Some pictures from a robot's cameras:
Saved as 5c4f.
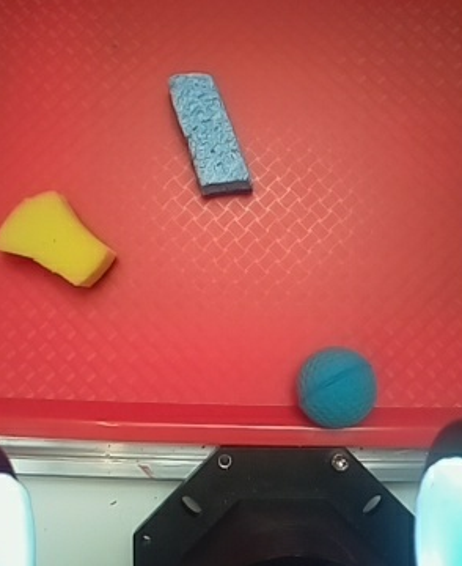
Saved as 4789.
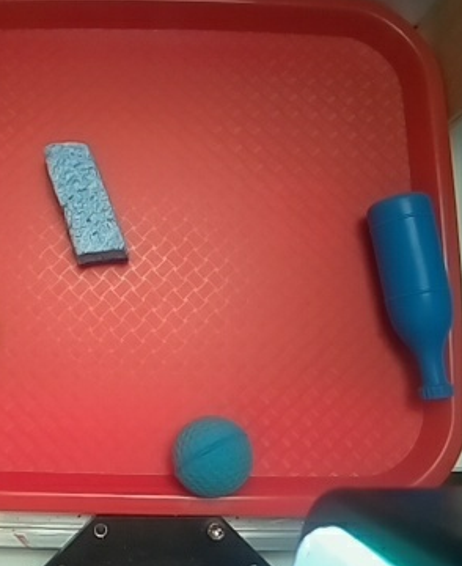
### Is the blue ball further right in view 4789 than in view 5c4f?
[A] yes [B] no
B

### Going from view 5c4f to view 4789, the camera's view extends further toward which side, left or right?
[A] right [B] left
A

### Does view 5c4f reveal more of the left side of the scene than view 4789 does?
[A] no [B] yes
B

